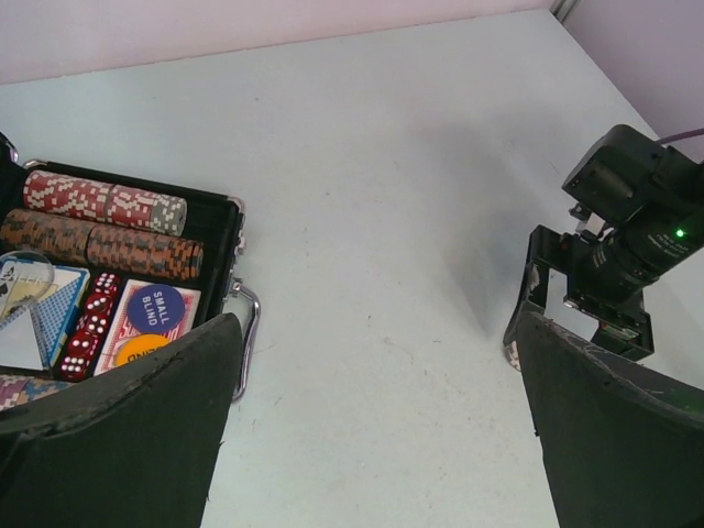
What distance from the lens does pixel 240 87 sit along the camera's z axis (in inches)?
24.06

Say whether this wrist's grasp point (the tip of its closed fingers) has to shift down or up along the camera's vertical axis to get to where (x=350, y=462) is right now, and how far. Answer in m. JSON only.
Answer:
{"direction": "down", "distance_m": 0.163}

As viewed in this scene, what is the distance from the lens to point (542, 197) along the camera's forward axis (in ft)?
2.072

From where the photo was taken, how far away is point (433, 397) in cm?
47.5

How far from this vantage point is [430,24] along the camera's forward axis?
0.756 metres

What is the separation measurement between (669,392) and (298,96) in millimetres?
609

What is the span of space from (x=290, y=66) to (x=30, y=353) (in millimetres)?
459

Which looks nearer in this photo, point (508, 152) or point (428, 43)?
point (508, 152)

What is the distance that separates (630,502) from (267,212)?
488mm

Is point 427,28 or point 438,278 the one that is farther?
point 427,28

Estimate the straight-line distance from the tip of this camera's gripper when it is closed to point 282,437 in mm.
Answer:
321

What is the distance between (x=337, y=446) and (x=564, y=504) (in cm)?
35.2

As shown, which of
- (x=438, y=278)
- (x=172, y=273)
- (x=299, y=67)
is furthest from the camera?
(x=299, y=67)

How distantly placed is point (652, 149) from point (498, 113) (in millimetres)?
356

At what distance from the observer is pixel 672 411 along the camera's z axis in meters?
0.069

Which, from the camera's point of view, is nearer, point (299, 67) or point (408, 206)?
point (408, 206)

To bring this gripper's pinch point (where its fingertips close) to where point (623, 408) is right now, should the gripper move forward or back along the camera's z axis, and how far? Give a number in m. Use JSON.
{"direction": "back", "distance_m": 0.069}

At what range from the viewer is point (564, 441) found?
0.107 metres

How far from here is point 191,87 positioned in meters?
0.595

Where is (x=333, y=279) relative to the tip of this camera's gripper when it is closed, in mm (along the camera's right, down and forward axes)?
(-27, -1, 364)

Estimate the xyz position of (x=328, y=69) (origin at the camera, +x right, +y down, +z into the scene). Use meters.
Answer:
(-0.032, -0.270, 0.659)

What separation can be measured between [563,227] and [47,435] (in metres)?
0.641

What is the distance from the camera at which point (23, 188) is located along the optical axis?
1.476 feet

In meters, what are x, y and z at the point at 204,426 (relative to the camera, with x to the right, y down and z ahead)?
(-0.037, 0.041, 0.121)

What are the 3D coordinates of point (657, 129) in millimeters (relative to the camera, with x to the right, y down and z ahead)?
(537, -237, 792)

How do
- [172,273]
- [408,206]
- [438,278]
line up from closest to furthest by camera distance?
[172,273], [438,278], [408,206]

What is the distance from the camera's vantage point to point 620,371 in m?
0.090
